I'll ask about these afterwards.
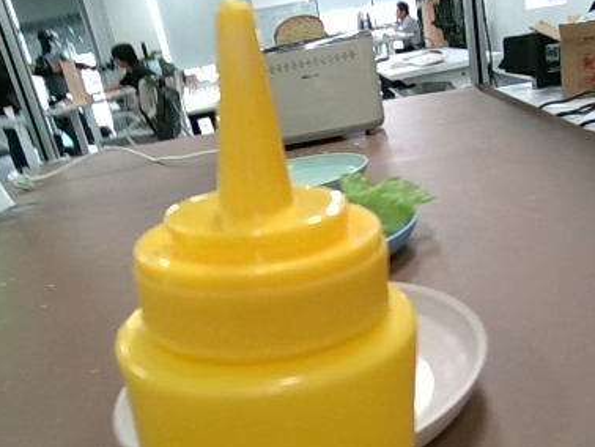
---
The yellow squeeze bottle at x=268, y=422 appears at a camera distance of 7.9cm.
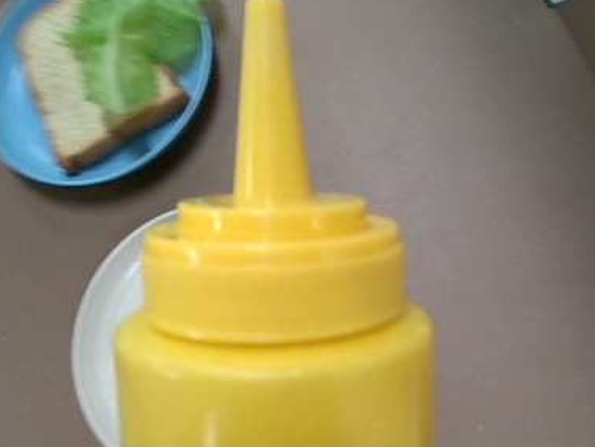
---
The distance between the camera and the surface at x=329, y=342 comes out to 8.0cm.
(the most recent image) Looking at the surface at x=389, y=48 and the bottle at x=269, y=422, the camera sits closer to the bottle at x=269, y=422.
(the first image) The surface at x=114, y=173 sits 127.2cm from the camera.
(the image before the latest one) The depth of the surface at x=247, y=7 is 8.5cm.
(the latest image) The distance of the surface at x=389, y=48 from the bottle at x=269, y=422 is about 43.8cm.
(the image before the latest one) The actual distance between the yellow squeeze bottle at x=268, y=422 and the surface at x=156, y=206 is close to 84.8cm.
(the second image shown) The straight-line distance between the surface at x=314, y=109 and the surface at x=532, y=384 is 25.7cm.
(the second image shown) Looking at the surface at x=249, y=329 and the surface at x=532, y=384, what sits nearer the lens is the surface at x=249, y=329.
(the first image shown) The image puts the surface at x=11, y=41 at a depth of 163.4cm.
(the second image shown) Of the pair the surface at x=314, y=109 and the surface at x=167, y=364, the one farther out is the surface at x=314, y=109.
